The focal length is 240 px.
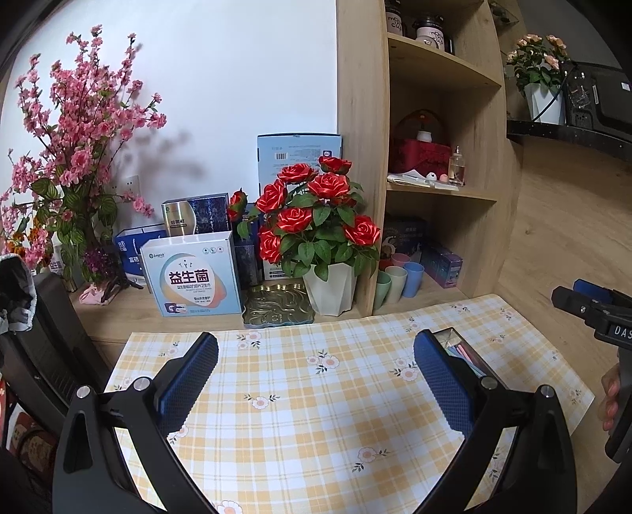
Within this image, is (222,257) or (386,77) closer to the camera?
(386,77)

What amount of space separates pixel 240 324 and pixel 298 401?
0.312 metres

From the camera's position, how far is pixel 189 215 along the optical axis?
0.646m

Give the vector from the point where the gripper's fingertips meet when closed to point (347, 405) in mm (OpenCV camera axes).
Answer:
(62, 230, 264)

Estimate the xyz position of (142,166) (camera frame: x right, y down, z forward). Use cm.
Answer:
(-64.6, -36.1, 69.3)

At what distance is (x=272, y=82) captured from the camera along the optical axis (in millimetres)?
659

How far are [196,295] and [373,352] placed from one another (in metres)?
0.500

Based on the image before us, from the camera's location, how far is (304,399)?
40.8cm

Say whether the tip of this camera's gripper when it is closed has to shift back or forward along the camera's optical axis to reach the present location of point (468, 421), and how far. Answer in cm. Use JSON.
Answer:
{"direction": "back", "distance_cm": 7.5}

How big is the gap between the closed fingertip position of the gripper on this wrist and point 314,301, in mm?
548

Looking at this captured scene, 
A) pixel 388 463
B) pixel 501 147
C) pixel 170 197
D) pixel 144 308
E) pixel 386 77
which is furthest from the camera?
pixel 170 197

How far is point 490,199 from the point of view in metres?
0.565

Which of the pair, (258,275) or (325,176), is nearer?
(325,176)

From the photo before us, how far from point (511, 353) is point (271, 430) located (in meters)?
0.609

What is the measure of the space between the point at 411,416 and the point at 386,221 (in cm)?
60.8

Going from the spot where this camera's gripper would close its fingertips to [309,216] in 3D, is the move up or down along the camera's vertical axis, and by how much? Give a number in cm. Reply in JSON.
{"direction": "up", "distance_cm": 12.2}

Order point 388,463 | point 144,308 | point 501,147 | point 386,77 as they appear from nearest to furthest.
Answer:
point 388,463
point 386,77
point 501,147
point 144,308

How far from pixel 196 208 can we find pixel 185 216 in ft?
0.148

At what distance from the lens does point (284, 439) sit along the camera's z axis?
12.92 inches

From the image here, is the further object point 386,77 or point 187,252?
point 187,252

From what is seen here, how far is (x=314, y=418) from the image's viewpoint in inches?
14.50

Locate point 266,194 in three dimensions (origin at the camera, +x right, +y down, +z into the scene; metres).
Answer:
(-0.100, -0.142, 0.486)

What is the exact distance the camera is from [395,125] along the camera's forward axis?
2.398ft

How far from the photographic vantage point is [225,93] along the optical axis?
25.52 inches

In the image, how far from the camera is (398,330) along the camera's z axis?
1.927 feet

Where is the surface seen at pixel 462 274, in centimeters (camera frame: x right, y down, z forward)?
(54.4, 4.2, 77.3)

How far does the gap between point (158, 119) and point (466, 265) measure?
1095mm
